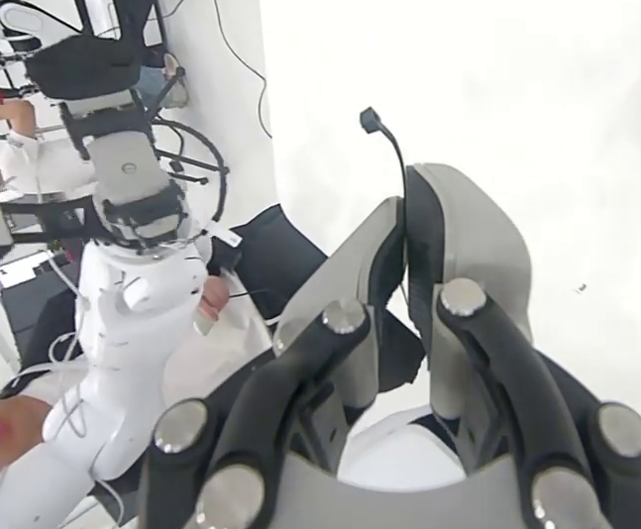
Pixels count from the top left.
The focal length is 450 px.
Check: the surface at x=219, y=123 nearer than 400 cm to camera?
yes
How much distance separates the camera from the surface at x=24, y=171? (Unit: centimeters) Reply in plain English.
The camera sees the surface at x=24, y=171 at a depth of 250.2 cm.
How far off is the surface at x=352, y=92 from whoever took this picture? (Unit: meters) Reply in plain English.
The distance from the camera to the surface at x=352, y=92 is 0.444 m.
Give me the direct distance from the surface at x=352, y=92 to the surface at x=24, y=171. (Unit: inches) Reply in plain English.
Between the surface at x=352, y=92 and the surface at x=24, y=171, the distance is 100.6 in.
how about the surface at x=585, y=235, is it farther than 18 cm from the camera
yes
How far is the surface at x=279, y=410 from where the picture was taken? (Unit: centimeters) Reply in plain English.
From the lens, the surface at x=279, y=410 is about 7.5 cm away.
